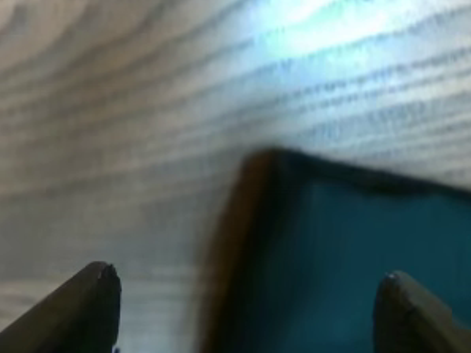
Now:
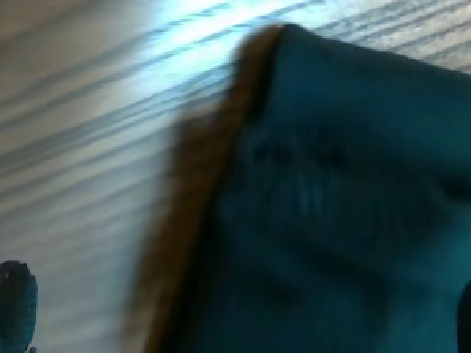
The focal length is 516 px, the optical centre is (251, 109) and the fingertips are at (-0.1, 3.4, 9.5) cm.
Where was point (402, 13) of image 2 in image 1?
[463, 102]
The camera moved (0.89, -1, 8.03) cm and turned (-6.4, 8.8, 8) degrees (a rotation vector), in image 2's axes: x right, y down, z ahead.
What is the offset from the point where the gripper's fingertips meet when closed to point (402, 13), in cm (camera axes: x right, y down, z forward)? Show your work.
In image 1: (463, 102)
Lens distortion: small
With the camera's turn undone = (463, 102) rotated by (6.4, -8.8, -8) degrees = (370, 23)
Shift in x = 370 - 402 = -32 px
Pixels from centre = 370 - 251 = 119 px
Depth = (focal length · move right - pixels from centre · move ahead) / shift = (516 · 0.89 - 119 · 8.03) / (-32) = (459.24 - 955.57) / (-32) = -496.33 / (-32) = 15.5 cm
Right of the camera = (x - centre x) · depth / focal length = (402 - 251) · 15.5 / 516 = 4.5 cm
Down from the camera = (y - centre y) · depth / focal length = (13 - 109) · 15.5 / 516 = -2.9 cm
Offset = (right, down, depth) - fingertips = (4.5, -2.9, 15.5) - (-0.1, 3.4, 9.5) = (4.6, -6.3, 6.0) cm
Between the fingers? no
